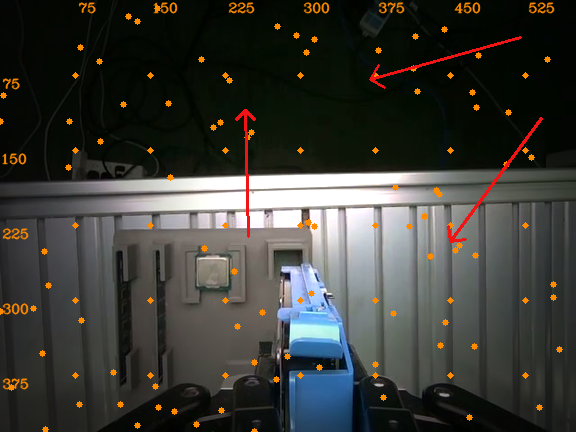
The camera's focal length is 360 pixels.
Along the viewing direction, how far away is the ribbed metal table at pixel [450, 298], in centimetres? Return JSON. {"estimate_cm": 40.2}
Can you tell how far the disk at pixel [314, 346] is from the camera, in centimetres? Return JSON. {"estimate_cm": 12.3}
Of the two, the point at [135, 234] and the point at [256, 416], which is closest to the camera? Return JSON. {"estimate": "point at [256, 416]"}
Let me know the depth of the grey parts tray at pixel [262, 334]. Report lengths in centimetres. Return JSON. {"estimate_cm": 38.0}
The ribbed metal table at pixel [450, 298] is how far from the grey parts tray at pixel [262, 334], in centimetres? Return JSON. {"estimate_cm": 21.6}
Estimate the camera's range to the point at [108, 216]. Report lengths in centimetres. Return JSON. {"estimate_cm": 37.7}
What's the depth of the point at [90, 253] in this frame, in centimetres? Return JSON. {"estimate_cm": 37.7}
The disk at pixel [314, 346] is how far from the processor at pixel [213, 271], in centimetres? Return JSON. {"estimate_cm": 25.6}
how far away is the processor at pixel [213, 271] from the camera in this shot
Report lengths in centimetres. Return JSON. {"estimate_cm": 36.4}
